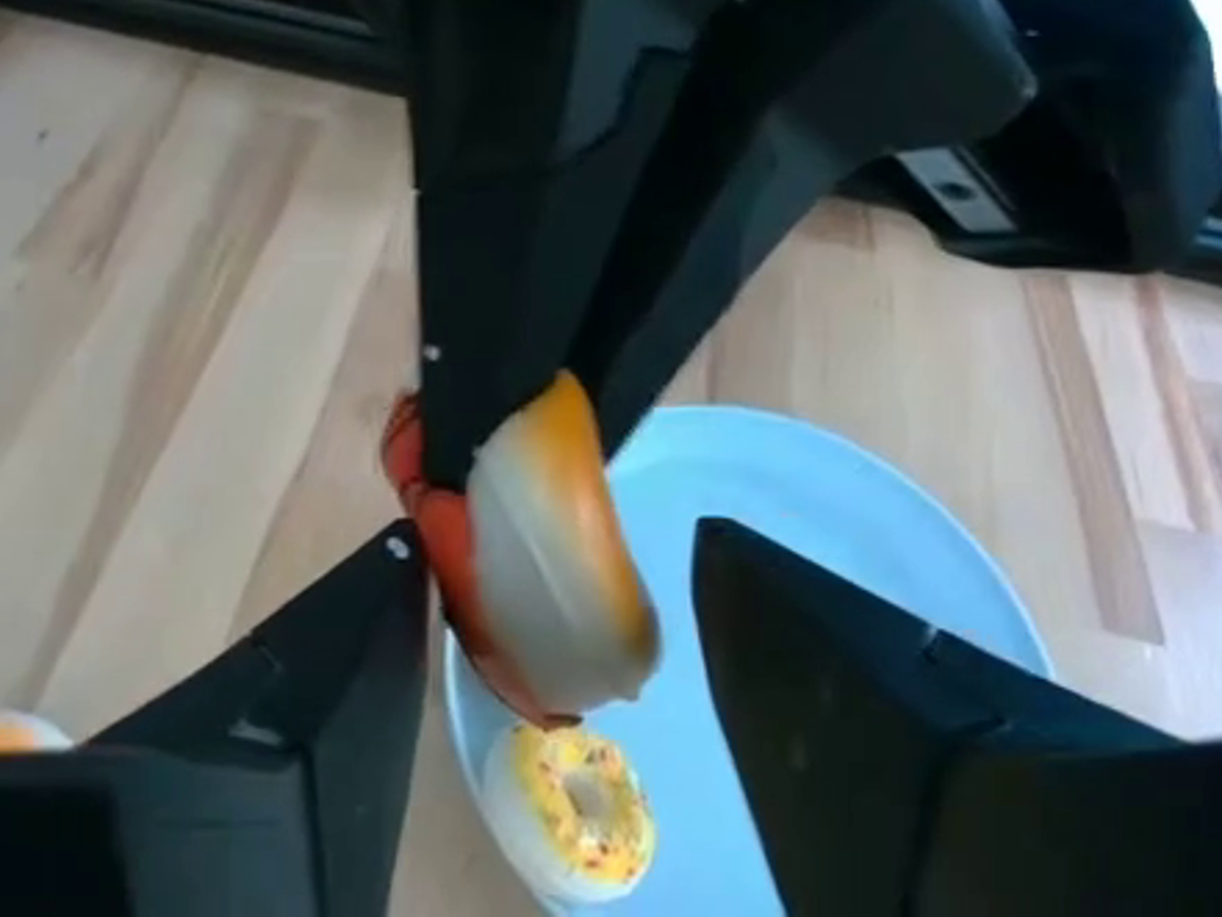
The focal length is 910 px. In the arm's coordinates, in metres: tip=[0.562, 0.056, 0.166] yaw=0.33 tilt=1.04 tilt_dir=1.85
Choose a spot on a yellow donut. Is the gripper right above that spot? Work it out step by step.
Yellow donut: pixel (563, 802)
Where the gripper would land: (577, 569)
Gap right in the image ≈ 0.019 m
Gap up in the image ≈ 0.012 m (as if seen from straight overhead; perspective puts the point's pixel below the landing spot)
Image right, in the arm's axes = (cos(yaw), sin(yaw)) = (cos(0.33), sin(0.33)) = (0.946, 0.324)
Image up, in the arm's axes = (-sin(yaw), cos(yaw)) = (-0.324, 0.946)
Move = gap right × image right + gap up × image up = 0.019 × (0.946, 0.324) + 0.012 × (-0.324, 0.946) = (0.014, 0.018) m
Target = tip + move = (0.562, 0.056) + (0.014, 0.018) = (0.576, 0.074) m
Distance to move = √(0.014² + 0.018²) = 0.023 m
Lined up (within 0.02 m)? 0.023 ≥ 0.02, so no
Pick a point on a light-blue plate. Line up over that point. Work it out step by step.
Light-blue plate: pixel (741, 464)
Where the gripper would land: (577, 569)
Gap right in the image ≈ 0.091 m
Gap up in the image ≈ 0.134 m
Image right, in the arm's axes = (cos(yaw), sin(yaw)) = (cos(0.33), sin(0.33)) = (0.946, 0.324)
Image up, in the arm's axes = (-sin(yaw), cos(yaw)) = (-0.324, 0.946)
Move = gap right × image right + gap up × image up = 0.091 × (0.946, 0.324) + 0.134 × (-0.324, 0.946) = (0.043, 0.156) m
Target = tip + move = (0.562, 0.056) + (0.043, 0.156) = (0.605, 0.212) m
Distance to move = √(0.043² + 0.156²) = 0.162 m
Lined up to begin with (within 0.02 m)? 0.162 ≥ 0.02, so no
